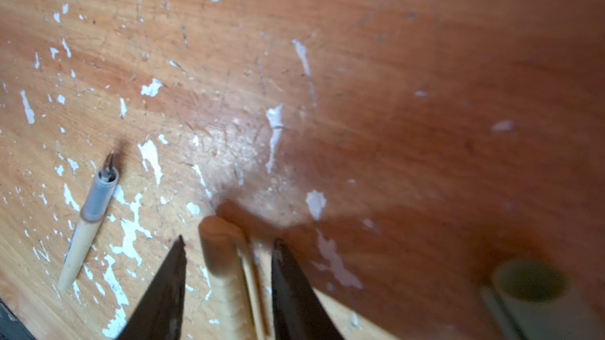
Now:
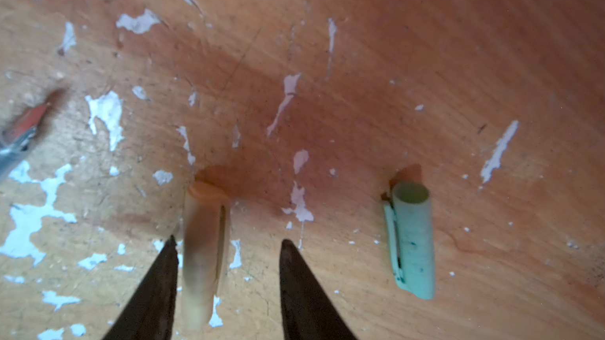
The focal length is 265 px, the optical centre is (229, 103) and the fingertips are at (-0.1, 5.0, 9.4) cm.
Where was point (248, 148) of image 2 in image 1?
[253, 186]
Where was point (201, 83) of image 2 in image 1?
[198, 126]
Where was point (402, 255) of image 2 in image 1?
out of view
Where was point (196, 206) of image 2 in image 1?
[203, 236]
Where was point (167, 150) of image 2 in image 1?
[191, 185]
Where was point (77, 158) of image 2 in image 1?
[143, 189]
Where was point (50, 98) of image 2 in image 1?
[122, 147]
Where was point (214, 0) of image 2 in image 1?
[189, 58]
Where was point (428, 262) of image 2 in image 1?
out of view
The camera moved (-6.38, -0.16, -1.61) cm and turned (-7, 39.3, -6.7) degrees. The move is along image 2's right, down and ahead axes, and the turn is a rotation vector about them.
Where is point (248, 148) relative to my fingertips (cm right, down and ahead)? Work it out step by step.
Same point in image 1: (253, 186)
Lens distortion: small
Without the rotation = (253, 186) rotated by (7, -39.3, 6.7) degrees = (41, 154)
Shift in x = 41 - 248 = -207 px
Pixels from centre = 41 - 229 = -188 px
Depth = (focal length × move right - pixels from centre × move ahead) / shift = (265 × (-6.38) - (-188) × (-1.61)) / (-207) = (-1690.7 - 302.68) / (-207) = -1993.38 / (-207) = 9.6 cm
Right of the camera = (x - centre x) × depth / focal length = (248 - 229) × 9.6 / 265 = 0.7 cm
Down from the camera = (y - centre y) × depth / focal length = (148 - 103) × 9.6 / 265 = 1.6 cm
From the fingertips = (right, down, depth) - fingertips = (0.7, 1.6, 9.6) - (-0.1, 5.0, 9.4) = (0.8, -3.4, 0.2) cm
Between the fingers? no
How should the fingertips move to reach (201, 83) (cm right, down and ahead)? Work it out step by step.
Same point in image 1: (198, 126)
Lens distortion: small
Without the rotation = (198, 126) rotated by (7, -39.3, 6.7) degrees = (-46, 75)
Shift in x = -46 - 201 = -247 px
Pixels from centre = -46 - 229 = -275 px
Depth = (focal length × move right - pixels from centre × move ahead) / shift = (265 × (-6.38) - (-275) × (-1.61)) / (-247) = (-1690.7 - 442.75) / (-247) = -2133.45 / (-247) = 8.6 cm
Right of the camera = (x - centre x) × depth / focal length = (201 - 229) × 8.6 / 265 = -0.9 cm
Down from the camera = (y - centre y) × depth / focal length = (83 - 103) × 8.6 / 265 = -0.6 cm
From the fingertips = (right, down, depth) - fingertips = (-0.9, -0.6, 8.6) - (-0.1, 5.0, 9.4) = (-0.8, -5.6, -0.8) cm
Between the fingers? no
